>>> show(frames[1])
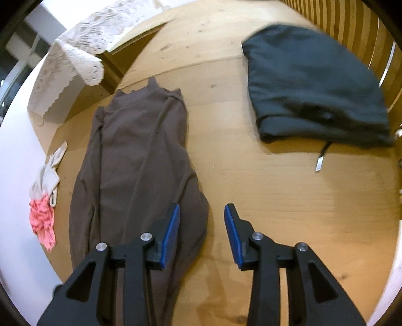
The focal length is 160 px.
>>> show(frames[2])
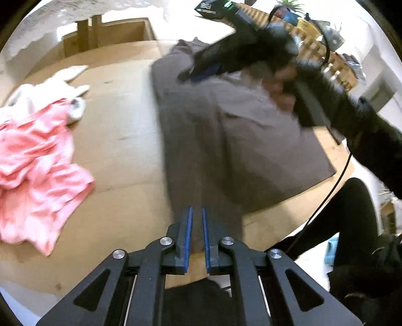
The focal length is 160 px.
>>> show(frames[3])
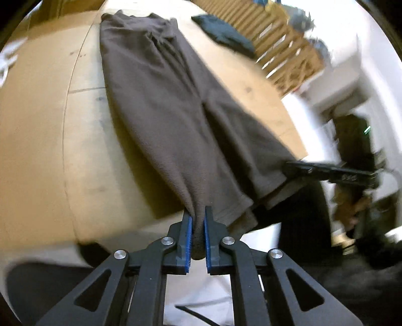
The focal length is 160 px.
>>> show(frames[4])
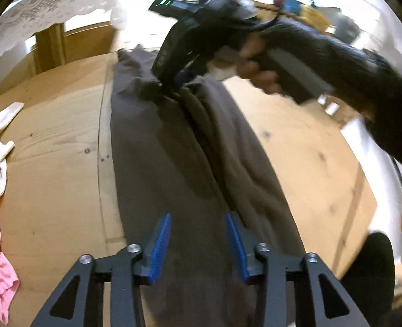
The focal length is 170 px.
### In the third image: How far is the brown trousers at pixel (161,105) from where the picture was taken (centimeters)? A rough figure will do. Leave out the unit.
17

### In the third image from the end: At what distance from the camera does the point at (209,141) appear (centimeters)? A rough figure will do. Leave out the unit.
25

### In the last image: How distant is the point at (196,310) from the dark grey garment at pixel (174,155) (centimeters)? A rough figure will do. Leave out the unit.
20

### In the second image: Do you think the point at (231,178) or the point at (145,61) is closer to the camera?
point at (231,178)

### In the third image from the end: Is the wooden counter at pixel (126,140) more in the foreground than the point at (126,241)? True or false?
False.

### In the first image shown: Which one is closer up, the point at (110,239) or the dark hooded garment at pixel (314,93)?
dark hooded garment at pixel (314,93)

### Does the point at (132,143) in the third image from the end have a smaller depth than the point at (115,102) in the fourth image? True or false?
True.

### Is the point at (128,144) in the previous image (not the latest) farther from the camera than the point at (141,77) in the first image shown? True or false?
False.

